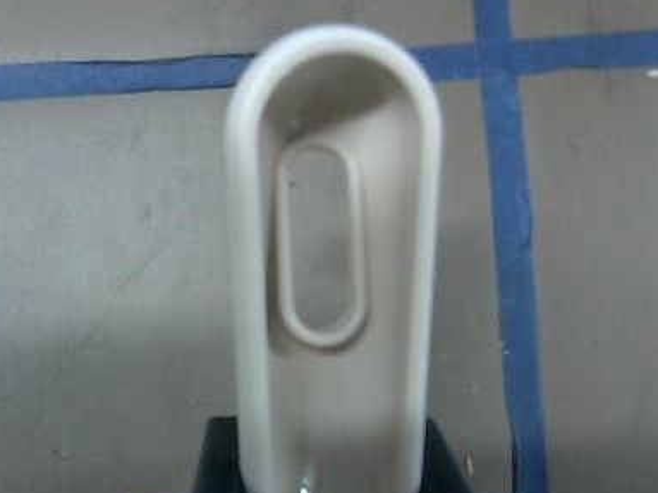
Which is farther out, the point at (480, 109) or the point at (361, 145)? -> The point at (480, 109)
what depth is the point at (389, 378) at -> Approximately 14.7 cm
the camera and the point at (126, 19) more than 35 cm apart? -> No
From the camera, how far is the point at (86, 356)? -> Approximately 21.4 cm
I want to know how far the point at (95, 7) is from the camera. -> Approximately 23.0 cm
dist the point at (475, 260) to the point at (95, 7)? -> Approximately 13.1 cm
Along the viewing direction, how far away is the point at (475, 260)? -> Approximately 22.3 cm
